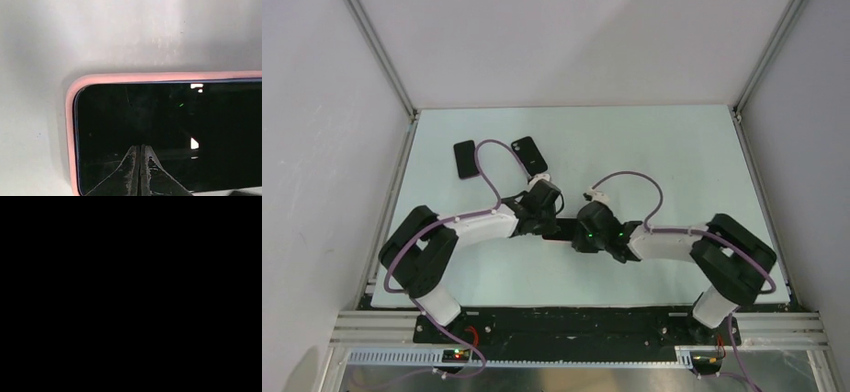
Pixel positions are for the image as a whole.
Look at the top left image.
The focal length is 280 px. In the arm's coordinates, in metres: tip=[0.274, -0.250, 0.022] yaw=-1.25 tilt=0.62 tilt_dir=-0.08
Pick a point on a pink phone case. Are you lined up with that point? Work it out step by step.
Pink phone case: at (71, 134)
Going straight down, the gripper lands at: (131, 141)
Error right in the picture ≈ -0.033 m
Error up in the picture ≈ 0.014 m
Picture right, in the arm's axes = (cos(yaw), sin(yaw)) = (cos(-1.25), sin(-1.25)) = (0.315, -0.949)
Picture up, in the arm's axes = (-sin(yaw), cos(yaw)) = (0.949, 0.315)
Move = error right * picture right + error up * picture up = -0.033 * (0.315, -0.949) + 0.014 * (0.949, 0.315) = (0.003, 0.036) m
New position = tip + move = (0.274, -0.250) + (0.003, 0.036) = (0.277, -0.214) m
Length of the move = sqrt(0.003^2 + 0.036^2) = 0.036 m
Lined up (within 0.02 m)? 0.036 >= 0.02, so no
